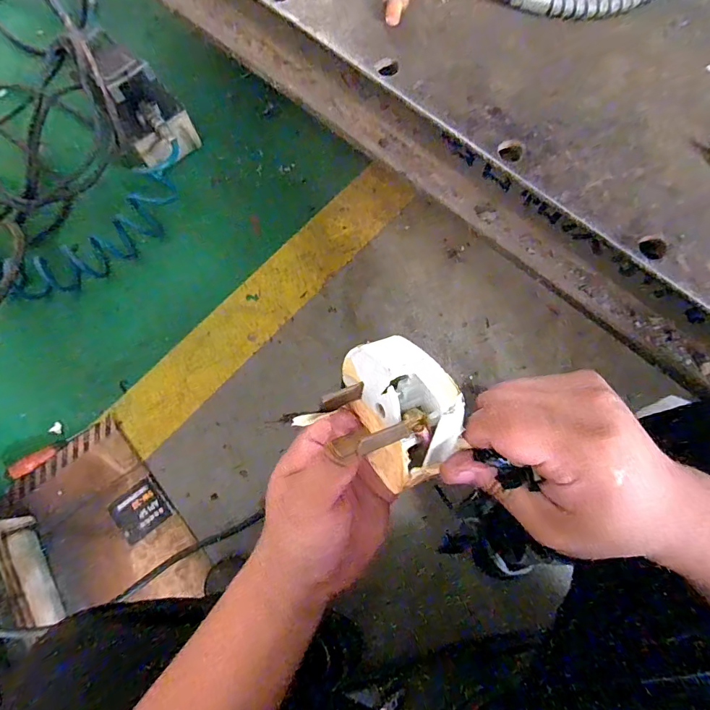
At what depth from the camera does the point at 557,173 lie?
0.386m

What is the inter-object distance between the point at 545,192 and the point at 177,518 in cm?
77.4

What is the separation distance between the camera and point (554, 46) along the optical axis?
0.424 metres

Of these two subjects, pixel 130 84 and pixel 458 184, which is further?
pixel 130 84

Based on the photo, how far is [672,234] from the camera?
1.202ft

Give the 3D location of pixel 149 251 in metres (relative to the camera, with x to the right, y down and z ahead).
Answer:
(-0.444, -0.224, 0.925)

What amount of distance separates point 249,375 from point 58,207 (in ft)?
1.829

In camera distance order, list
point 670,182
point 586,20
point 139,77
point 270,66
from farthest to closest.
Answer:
1. point 139,77
2. point 270,66
3. point 586,20
4. point 670,182

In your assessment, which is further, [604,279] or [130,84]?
[130,84]

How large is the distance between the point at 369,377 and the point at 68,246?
939 millimetres

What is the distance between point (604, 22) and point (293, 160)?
0.709m

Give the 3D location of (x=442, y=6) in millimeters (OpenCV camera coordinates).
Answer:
(88, -353, 435)

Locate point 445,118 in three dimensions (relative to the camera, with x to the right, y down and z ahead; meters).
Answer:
(0.085, -0.223, 0.404)

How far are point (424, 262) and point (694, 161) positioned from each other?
1.832 ft

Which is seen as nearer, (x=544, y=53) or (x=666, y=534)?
(x=666, y=534)

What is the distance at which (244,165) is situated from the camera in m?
1.000

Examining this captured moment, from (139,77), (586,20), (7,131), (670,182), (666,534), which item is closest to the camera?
(666,534)

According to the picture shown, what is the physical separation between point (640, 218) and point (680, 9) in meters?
0.263

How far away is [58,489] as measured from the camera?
0.778 m

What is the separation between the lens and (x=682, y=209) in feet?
1.224

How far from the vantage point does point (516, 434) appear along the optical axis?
198 millimetres

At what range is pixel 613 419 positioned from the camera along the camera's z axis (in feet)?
0.646

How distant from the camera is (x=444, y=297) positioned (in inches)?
35.15
